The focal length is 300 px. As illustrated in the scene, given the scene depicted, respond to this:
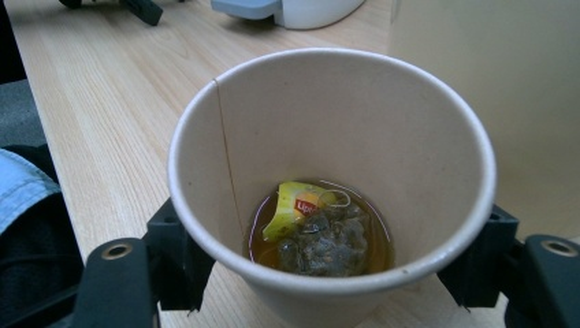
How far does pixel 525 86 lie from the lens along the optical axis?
0.337 ft

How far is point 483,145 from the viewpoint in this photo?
0.066 metres

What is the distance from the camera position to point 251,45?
0.947ft

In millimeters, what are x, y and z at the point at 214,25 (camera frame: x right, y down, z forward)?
(-82, -151, 323)

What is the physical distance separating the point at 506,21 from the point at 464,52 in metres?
0.018

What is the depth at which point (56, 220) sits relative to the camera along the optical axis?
22.1 cm

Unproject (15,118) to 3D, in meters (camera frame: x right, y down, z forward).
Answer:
(-1.174, -0.195, 1.267)

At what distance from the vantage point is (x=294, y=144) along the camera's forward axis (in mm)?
127

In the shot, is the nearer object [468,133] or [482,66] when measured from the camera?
[468,133]

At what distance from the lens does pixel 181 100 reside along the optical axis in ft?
0.760

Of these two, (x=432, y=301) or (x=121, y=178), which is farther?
(x=121, y=178)

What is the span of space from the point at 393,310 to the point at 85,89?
0.276 meters

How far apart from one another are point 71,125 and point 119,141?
4.7 centimetres

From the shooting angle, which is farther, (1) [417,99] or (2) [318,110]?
(2) [318,110]

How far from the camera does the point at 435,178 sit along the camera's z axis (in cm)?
8.4

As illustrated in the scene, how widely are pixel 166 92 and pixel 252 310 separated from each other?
0.185m

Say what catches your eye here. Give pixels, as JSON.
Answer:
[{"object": "soaked tea bag", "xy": [322, 242]}, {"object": "yellow tag", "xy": [294, 205]}]

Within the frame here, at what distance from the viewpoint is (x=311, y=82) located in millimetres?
98
